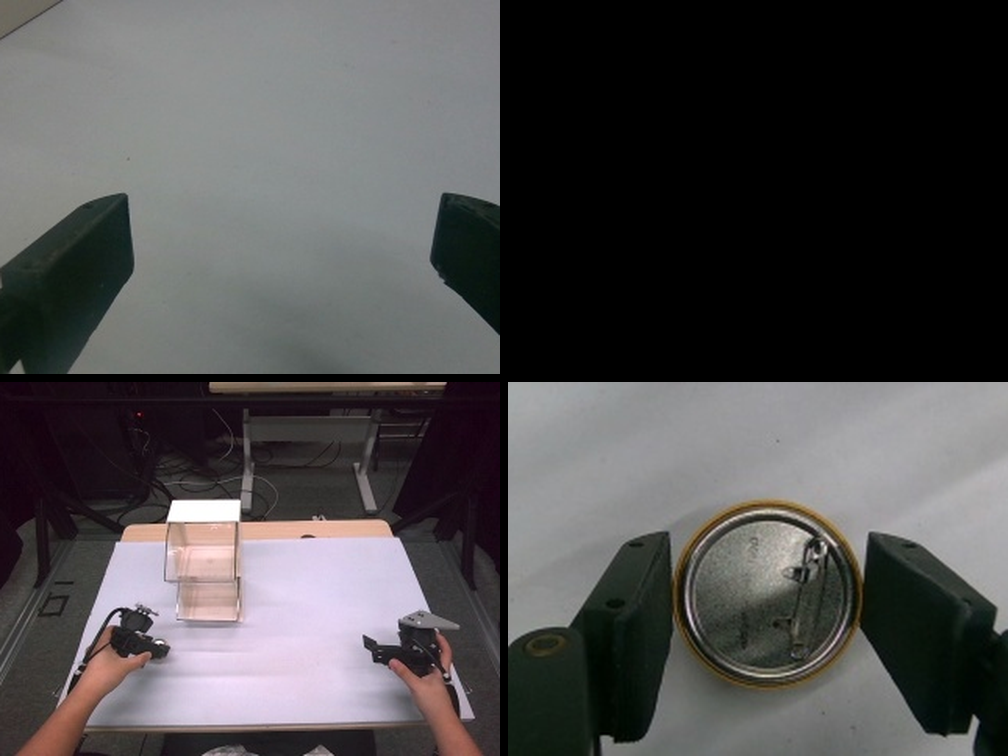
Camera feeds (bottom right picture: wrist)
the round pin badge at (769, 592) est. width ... 4.2 centimetres
